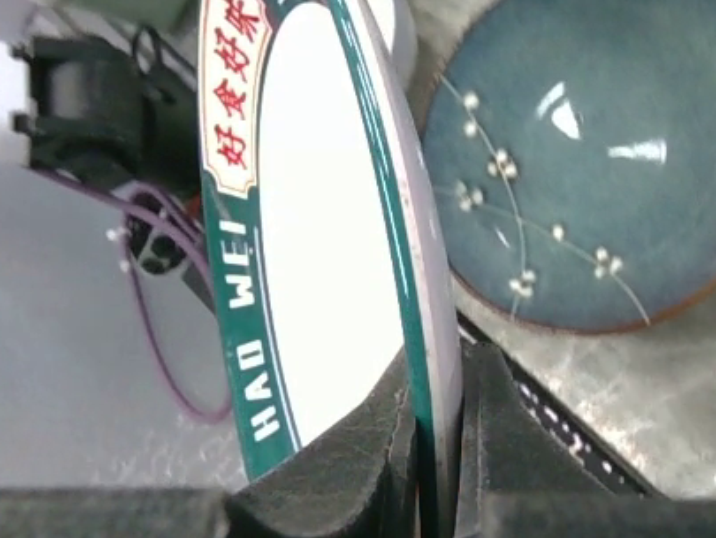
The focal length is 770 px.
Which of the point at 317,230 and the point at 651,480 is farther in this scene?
the point at 651,480

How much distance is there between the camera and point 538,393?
1.446 feet

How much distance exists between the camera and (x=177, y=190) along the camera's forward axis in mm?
606

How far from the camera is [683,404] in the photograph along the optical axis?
38.8 centimetres

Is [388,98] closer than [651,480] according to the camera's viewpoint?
Yes

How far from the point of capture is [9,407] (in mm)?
750

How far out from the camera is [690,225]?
1.201 ft

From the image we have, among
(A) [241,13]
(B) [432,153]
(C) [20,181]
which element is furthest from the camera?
(C) [20,181]

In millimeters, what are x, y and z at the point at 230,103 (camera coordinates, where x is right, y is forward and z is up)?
(-39, 249, 52)

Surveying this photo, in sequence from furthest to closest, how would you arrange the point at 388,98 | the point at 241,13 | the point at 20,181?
1. the point at 20,181
2. the point at 241,13
3. the point at 388,98

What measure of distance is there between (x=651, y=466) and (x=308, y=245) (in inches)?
10.23

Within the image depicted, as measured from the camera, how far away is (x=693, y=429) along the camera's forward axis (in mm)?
384

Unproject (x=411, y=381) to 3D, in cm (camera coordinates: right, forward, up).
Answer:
(0.8, 10.7, -1.6)

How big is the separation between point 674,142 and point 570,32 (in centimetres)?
9.0

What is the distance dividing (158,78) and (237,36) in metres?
0.454

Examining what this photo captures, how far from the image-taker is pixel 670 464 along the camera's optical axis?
0.389 m

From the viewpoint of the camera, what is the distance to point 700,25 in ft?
1.208

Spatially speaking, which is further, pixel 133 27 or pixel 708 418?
pixel 133 27

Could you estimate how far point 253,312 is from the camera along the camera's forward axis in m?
0.278

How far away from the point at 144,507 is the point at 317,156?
184 millimetres

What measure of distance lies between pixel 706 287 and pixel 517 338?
0.425 ft

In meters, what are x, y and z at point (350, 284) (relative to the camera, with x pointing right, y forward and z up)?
(-0.001, 0.216, -0.004)
